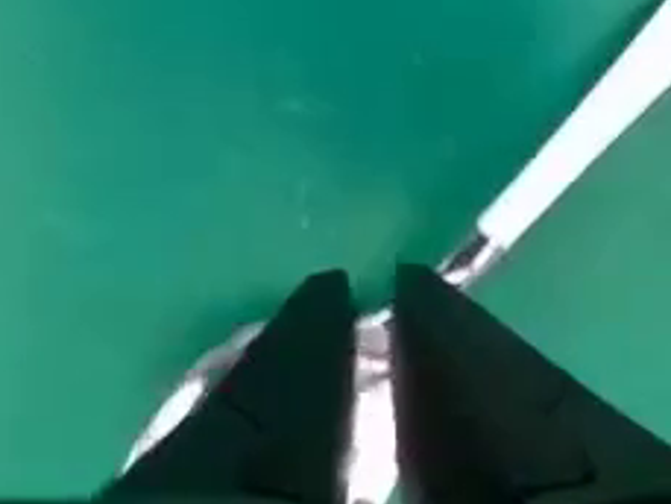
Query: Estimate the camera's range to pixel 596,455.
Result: 6.7 cm
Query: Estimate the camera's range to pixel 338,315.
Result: 9.1 cm
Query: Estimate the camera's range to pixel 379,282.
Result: 12.6 cm
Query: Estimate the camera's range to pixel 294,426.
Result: 6.9 cm
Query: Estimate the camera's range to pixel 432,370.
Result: 8.6 cm
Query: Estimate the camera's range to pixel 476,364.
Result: 8.1 cm
